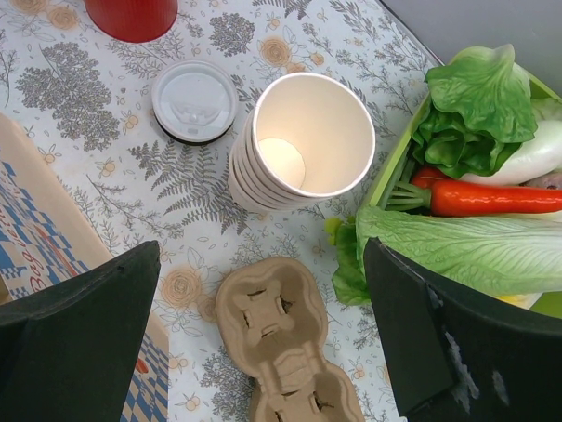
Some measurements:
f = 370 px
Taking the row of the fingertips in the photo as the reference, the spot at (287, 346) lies below it.
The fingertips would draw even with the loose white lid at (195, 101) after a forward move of 0.262 m.
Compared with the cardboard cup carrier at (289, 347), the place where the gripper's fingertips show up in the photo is higher.
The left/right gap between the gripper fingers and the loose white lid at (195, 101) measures 0.077 m left.
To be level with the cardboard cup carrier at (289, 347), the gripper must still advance 0.041 m.
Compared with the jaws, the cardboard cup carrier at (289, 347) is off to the right.
